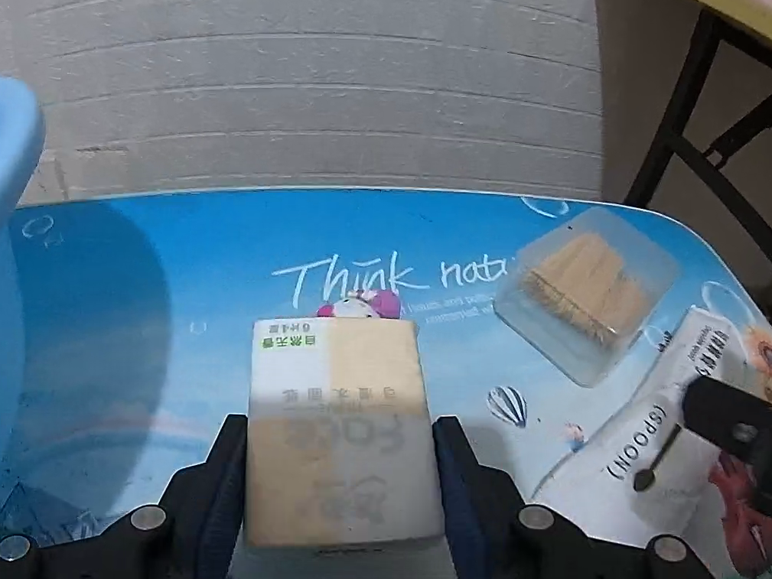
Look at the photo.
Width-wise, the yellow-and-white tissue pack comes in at four centimetres.
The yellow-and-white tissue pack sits eleven centimetres from the camera.
